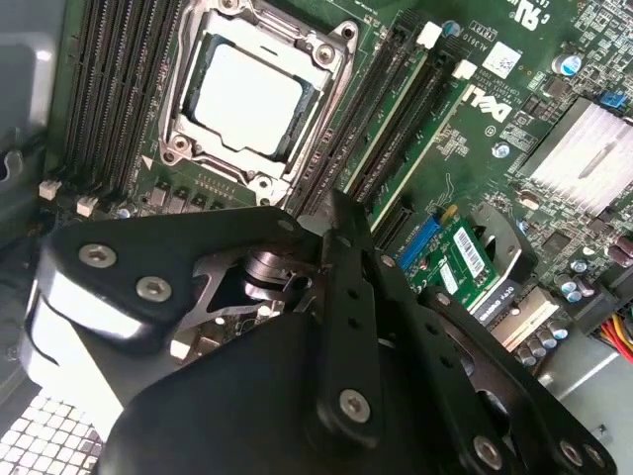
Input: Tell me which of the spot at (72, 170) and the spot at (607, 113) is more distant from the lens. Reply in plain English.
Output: My answer is the spot at (72, 170).
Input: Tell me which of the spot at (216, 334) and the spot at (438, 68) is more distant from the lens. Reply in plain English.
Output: My answer is the spot at (216, 334).
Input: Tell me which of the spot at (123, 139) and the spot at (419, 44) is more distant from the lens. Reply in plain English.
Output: My answer is the spot at (123, 139).
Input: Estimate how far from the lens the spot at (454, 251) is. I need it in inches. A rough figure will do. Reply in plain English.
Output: The spot at (454, 251) sits about 7 in away.
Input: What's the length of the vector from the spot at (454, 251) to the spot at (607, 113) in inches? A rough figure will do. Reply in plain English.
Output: Just about 4 in.
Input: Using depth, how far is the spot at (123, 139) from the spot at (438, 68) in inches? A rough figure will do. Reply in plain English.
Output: My estimate is 6 in.
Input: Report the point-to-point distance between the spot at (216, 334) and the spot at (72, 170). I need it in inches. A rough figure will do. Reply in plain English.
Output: Somewhere around 5 in.
